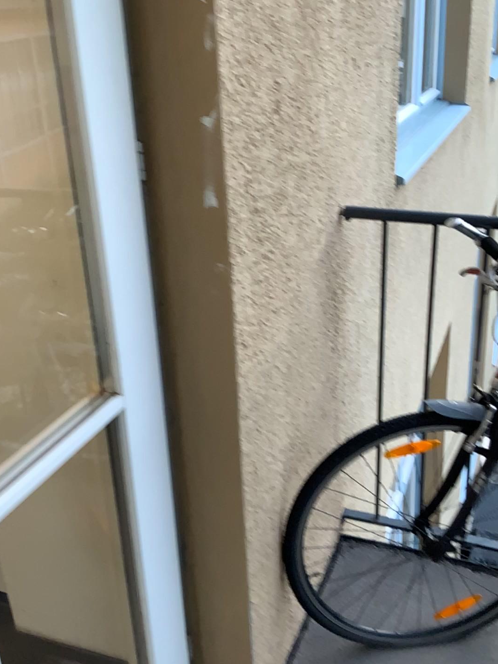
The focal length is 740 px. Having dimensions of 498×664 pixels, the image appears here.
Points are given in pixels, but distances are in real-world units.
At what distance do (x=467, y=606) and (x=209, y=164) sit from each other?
1.39 m

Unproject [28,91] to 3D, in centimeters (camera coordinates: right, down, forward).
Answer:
(-42, -46, 141)

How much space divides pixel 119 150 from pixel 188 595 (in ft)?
3.30

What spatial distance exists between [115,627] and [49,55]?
1.45 meters

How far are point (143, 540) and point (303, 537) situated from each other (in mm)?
615

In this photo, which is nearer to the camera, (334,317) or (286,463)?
(286,463)

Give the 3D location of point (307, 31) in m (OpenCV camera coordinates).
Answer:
(0.13, -0.67, 1.61)

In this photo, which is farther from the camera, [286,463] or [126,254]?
[286,463]

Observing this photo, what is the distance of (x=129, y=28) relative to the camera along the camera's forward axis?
1138 millimetres

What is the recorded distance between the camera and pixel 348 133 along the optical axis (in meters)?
2.00

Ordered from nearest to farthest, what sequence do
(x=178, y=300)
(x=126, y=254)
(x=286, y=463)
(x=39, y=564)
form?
(x=126, y=254) → (x=178, y=300) → (x=286, y=463) → (x=39, y=564)

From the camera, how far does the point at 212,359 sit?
1406mm

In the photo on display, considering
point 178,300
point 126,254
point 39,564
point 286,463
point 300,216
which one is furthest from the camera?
point 39,564

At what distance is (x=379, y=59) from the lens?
2281 mm

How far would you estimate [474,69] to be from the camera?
163 inches

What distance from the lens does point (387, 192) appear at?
8.30 feet

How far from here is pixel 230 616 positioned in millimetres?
1691

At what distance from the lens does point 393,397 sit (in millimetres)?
3119

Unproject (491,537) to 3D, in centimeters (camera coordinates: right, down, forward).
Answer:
(69, 58, 212)

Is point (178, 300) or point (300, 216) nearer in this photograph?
point (178, 300)

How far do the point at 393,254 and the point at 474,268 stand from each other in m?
1.53

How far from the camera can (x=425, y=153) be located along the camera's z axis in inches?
134

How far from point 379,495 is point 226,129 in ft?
6.56
